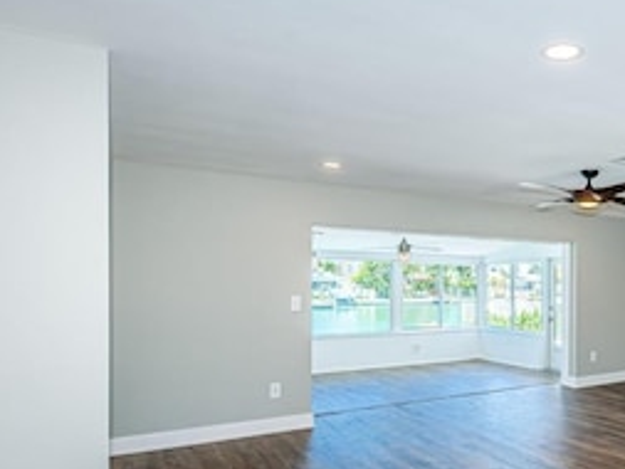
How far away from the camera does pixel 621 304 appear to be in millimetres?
7324

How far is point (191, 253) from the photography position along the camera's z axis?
5.62 m

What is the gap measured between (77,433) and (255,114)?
193 cm

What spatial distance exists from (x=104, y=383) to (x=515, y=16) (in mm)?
2293

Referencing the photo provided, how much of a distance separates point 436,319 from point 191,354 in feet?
19.5

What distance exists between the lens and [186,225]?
562 centimetres

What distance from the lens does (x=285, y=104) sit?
3497mm

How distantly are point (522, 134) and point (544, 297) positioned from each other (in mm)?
5946

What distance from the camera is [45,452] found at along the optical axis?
2760mm

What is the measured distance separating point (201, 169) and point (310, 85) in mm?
2609

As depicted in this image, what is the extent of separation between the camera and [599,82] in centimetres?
266

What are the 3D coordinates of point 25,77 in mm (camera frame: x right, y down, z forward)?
(-1052, -604, 2883)

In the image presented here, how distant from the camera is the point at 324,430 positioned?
5.70 meters

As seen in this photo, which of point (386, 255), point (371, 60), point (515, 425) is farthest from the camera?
point (386, 255)

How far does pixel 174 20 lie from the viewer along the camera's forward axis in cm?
257

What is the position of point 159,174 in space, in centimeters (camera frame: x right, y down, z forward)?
(-113, -47, 556)

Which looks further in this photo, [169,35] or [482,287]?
[482,287]

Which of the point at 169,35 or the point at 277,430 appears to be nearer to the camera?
the point at 169,35

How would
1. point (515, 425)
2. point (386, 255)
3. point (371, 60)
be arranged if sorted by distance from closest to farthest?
point (371, 60) < point (515, 425) < point (386, 255)

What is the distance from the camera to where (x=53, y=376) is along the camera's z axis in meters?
2.79

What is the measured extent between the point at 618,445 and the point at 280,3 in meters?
4.33

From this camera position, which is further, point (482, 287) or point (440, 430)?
point (482, 287)

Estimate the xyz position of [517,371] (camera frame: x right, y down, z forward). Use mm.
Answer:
(3301, 2207, 8695)
